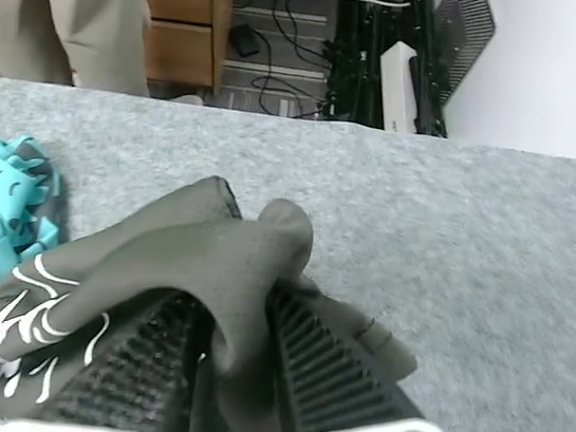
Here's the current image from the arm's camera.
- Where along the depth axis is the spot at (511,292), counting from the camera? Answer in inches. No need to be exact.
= 15
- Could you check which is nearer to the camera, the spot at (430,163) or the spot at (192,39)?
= spot at (430,163)
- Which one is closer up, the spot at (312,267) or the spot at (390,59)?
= spot at (312,267)
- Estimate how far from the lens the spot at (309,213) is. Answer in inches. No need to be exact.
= 15
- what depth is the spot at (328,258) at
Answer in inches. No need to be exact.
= 14
